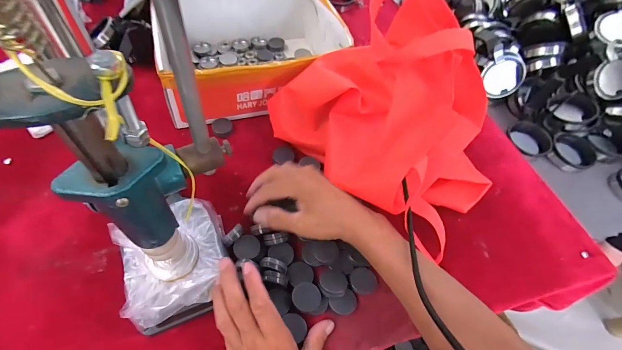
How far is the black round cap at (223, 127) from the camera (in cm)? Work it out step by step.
Opposite edges: (211, 127), (233, 127)
Actual span ≈ 3.7 cm
Span in the image = 233 − 211 = 22 px
Focal length ≈ 300 px
Depth = focal length × actual span / span in the image = 300 × 3.7 / 22 = 50.5 cm
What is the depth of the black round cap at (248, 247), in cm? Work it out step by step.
Opposite edges: (232, 247), (261, 247)
Actual span ≈ 3.7 cm
Span in the image = 261 − 232 = 29 px
Depth = focal length × actual span / span in the image = 300 × 3.7 / 29 = 38.3 cm
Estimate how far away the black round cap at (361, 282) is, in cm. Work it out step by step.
Opposite edges: (349, 281), (377, 281)
Actual span ≈ 3.6 cm
Span in the image = 377 − 349 = 28 px
Depth = focal length × actual span / span in the image = 300 × 3.6 / 28 = 38.6 cm
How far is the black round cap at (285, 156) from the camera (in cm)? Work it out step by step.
Opposite edges: (272, 156), (295, 156)
Actual span ≈ 3.7 cm
Span in the image = 295 − 272 = 23 px
Depth = focal length × actual span / span in the image = 300 × 3.7 / 23 = 48.3 cm
